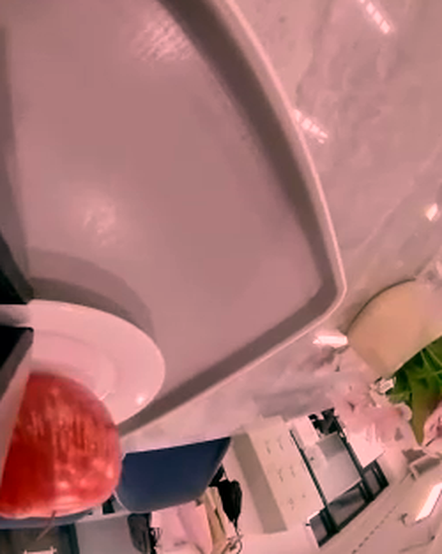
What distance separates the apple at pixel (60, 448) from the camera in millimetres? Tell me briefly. The apple at pixel (60, 448) sits 90 millimeters from the camera.
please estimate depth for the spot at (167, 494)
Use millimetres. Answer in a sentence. From the lens, the spot at (167, 494) is about 602 millimeters away.
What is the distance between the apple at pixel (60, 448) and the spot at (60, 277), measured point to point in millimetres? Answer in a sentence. The apple at pixel (60, 448) and the spot at (60, 277) are 81 millimeters apart.
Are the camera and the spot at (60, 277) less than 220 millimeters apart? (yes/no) yes
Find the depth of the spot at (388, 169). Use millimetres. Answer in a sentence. The distance from the camera to the spot at (388, 169) is 178 millimeters.
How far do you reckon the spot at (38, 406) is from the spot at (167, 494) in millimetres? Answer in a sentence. The distance from the spot at (38, 406) to the spot at (167, 494) is 754 millimeters.
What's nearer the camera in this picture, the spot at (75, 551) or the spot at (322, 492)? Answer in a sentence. In this photo, of the spot at (75, 551) and the spot at (322, 492), the one closer to the camera is the spot at (75, 551).
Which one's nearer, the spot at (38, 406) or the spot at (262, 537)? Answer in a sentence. Of the spot at (38, 406) and the spot at (262, 537), nearest the camera position is the spot at (38, 406).
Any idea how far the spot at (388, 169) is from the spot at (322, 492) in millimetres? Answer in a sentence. Measured point to point, the spot at (388, 169) and the spot at (322, 492) are 5323 millimeters apart.
